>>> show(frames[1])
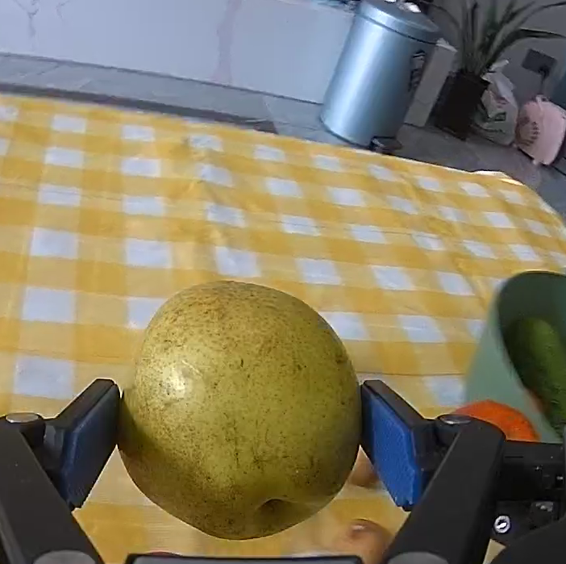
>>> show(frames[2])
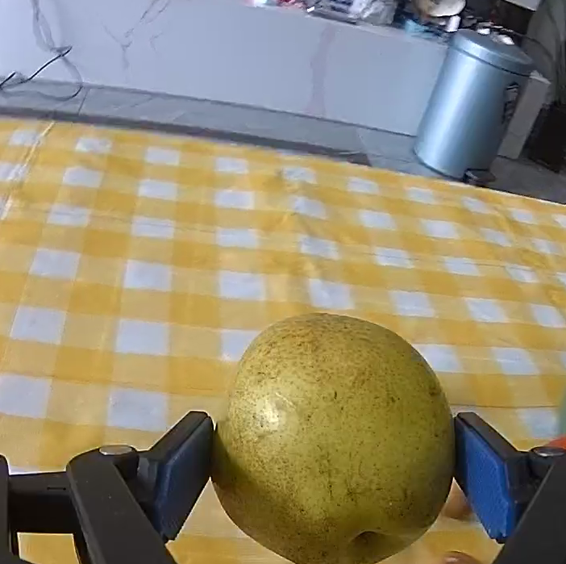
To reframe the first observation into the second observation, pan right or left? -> left
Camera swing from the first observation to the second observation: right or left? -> left
